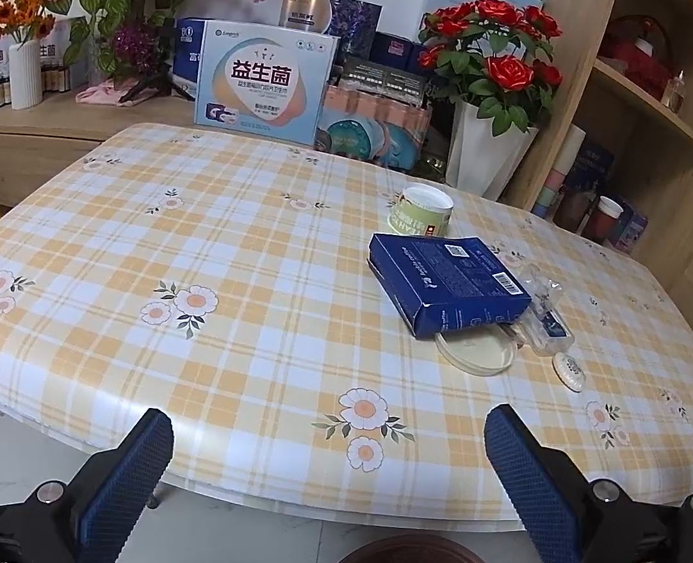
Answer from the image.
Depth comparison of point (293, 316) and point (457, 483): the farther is point (293, 316).
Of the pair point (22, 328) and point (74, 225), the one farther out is point (74, 225).
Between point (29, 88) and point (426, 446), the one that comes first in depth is point (426, 446).
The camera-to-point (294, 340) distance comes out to 33.1cm.
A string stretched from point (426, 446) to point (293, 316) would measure 16.2cm.
